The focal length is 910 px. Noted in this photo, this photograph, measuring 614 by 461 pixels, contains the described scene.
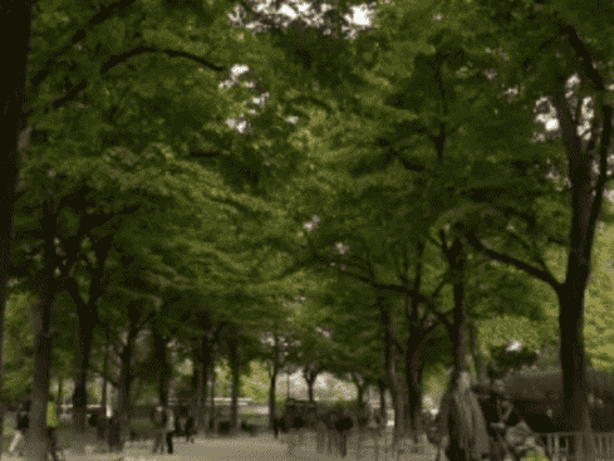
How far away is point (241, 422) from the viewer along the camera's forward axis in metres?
61.6

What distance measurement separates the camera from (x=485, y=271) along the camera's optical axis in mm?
26766

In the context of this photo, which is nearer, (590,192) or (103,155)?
(103,155)

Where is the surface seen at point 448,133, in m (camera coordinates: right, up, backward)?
(3.11, 2.12, -19.96)

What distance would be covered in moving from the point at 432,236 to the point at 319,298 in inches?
462

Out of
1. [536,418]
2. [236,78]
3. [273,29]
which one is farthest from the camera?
[536,418]

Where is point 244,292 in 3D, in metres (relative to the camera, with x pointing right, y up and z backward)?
(-2.39, -2.34, -34.85)

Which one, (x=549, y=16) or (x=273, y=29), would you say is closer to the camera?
(x=273, y=29)

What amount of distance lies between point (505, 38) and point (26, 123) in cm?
866

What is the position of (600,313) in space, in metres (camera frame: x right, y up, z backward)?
(13.08, -3.69, -40.69)

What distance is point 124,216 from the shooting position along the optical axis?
21.7 m

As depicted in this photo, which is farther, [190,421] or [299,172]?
[190,421]

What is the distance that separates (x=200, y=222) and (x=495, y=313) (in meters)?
10.2

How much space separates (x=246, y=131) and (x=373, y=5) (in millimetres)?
4192

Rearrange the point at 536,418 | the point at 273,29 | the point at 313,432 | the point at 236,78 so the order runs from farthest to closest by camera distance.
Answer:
the point at 313,432 > the point at 536,418 > the point at 236,78 > the point at 273,29

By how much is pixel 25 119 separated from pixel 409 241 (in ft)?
31.7

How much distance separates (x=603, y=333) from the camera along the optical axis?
137 feet

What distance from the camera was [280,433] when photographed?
56.6 metres

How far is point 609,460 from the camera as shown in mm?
16459

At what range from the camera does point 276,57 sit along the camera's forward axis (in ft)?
38.2

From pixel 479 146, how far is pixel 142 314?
68.4ft

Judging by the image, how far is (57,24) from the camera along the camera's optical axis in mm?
12125

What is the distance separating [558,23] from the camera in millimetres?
15721
